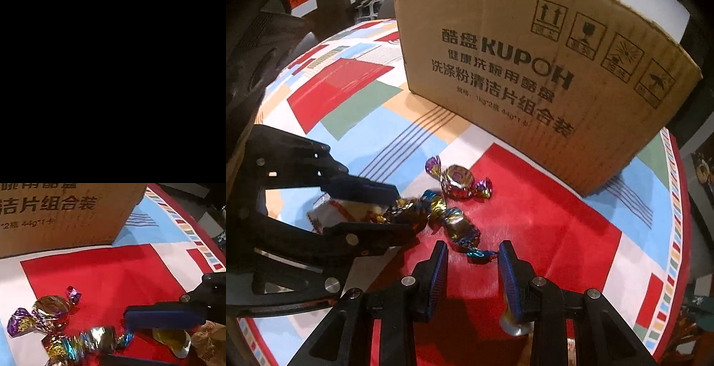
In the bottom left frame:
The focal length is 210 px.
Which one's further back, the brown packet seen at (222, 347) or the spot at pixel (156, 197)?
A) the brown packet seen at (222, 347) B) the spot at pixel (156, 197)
B
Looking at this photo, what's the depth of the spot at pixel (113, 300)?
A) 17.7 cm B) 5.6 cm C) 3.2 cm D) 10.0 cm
A
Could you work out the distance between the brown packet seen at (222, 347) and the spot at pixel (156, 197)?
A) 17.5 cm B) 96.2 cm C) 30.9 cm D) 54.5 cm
C
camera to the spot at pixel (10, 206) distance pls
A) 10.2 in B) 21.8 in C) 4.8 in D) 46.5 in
C
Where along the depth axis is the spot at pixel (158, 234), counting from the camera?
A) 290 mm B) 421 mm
A
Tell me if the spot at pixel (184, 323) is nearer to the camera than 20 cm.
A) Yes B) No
A
